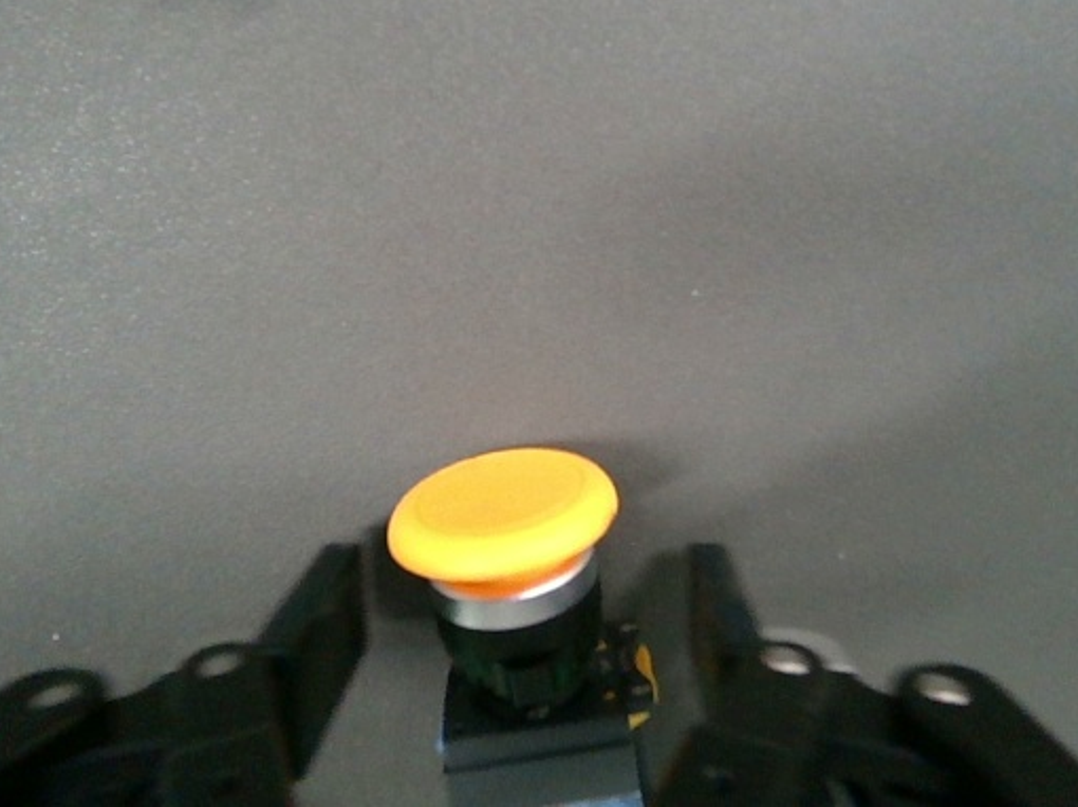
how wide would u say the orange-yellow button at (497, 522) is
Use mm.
38
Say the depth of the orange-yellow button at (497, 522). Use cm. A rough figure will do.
13
